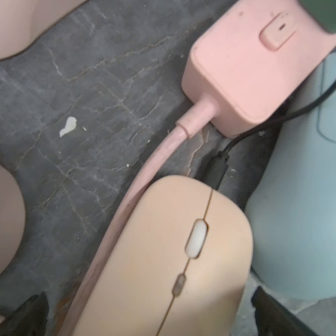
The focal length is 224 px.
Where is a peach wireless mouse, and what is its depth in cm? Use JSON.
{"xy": [170, 270], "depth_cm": 9.0}
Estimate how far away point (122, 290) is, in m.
0.09
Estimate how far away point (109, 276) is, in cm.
8.9
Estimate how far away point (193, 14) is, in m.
0.13
